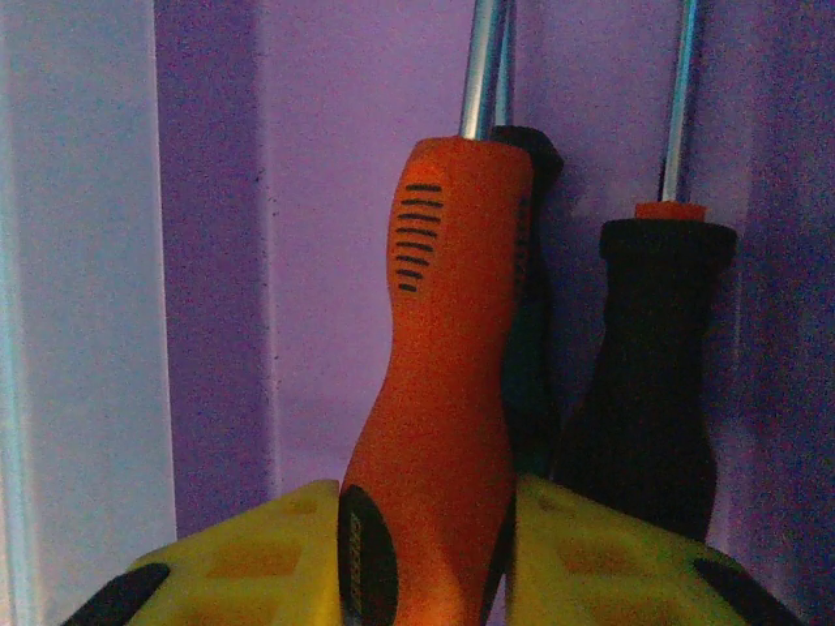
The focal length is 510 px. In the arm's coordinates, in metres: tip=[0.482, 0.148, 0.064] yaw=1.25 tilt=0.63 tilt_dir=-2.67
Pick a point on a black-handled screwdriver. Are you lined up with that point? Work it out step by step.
Black-handled screwdriver: pixel (654, 352)
Spot straight below the gripper: (427, 507)
Error right in the image ~ 0.036 m
Error up in the image ~ 0.028 m
Image right, in the arm's axes = (cos(yaw), sin(yaw)) = (cos(1.25), sin(1.25)) = (0.315, 0.949)
Image up, in the arm's axes = (-sin(yaw), cos(yaw)) = (-0.949, 0.315)
Move = error right * image right + error up * image up = 0.036 * (0.315, 0.949) + 0.028 * (-0.949, 0.315) = (-0.015, 0.043) m
New position = tip + move = (0.482, 0.148) + (-0.015, 0.043) = (0.467, 0.191) m
Length of the move = sqrt((-0.015)**2 + 0.043**2) = 0.046 m
Lined up (within 0.02 m)? 0.046 >= 0.02, so no
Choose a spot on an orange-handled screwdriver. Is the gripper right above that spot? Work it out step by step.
Orange-handled screwdriver: pixel (439, 377)
Spot straight below the gripper: (427, 507)
Error right in the image ~ 0.009 m
Error up in the image ~ 0.026 m
Image right, in the arm's axes = (cos(yaw), sin(yaw)) = (cos(1.25), sin(1.25)) = (0.315, 0.949)
Image up, in the arm's axes = (-sin(yaw), cos(yaw)) = (-0.949, 0.315)
Move = error right * image right + error up * image up = 0.009 * (0.315, 0.949) + 0.026 * (-0.949, 0.315) = (-0.022, 0.017) m
New position = tip + move = (0.482, 0.148) + (-0.022, 0.017) = (0.460, 0.165) m
Length of the move = sqrt((-0.022)**2 + 0.017**2) = 0.028 m
Lined up (within 0.02 m)? 0.028 >= 0.02, so no
